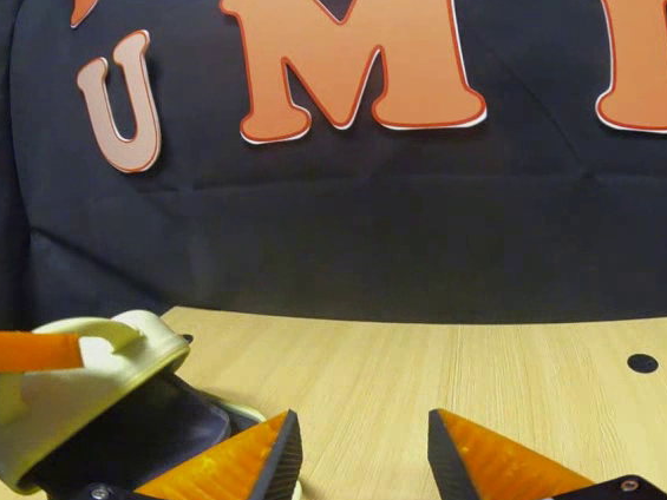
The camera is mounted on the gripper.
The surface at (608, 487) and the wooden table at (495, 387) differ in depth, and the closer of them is the surface at (608, 487).
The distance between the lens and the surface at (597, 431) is 13.5 inches.
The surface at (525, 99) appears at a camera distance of 16.8 inches.
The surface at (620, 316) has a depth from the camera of 21.0 inches.
